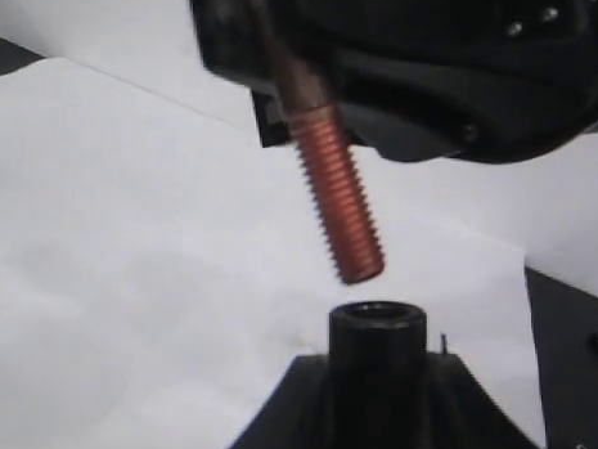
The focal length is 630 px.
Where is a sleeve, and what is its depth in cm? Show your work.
Location: (377, 436)
Opposite edges: (332, 409), (425, 409)
Size in the image = 425 - 332 = 93 px
Actual size ≈ 1.5 cm
Distance from the camera = focal length × actual size / size in the image = 630 × 1.5 / 93 = 10.2 cm
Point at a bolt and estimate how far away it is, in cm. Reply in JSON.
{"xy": [338, 200], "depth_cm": 11.5}
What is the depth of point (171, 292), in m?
0.470
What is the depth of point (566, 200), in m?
0.624
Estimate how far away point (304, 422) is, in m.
0.090
